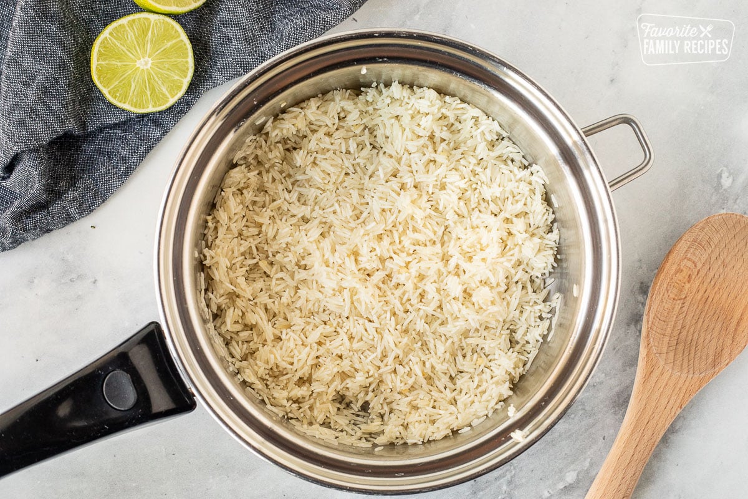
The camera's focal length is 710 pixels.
- Tell me the distance between the surface at (x=651, y=405) and the pot side handle at pixel (x=639, y=138). [centimetres] Just the number.
= 14.4
- Please compare the surface at (x=747, y=337) and the metal pot rim and say which is nearer to the camera.
= metal pot rim
- Would the surface at (x=549, y=415) be more than 10 cm from the camera in this shot? (yes/no)
= Yes.
- What depth would a depth sensor at the camera report for the lime half at pixel (x=142, y=62) in centimetres? Just the number.
= 36.1
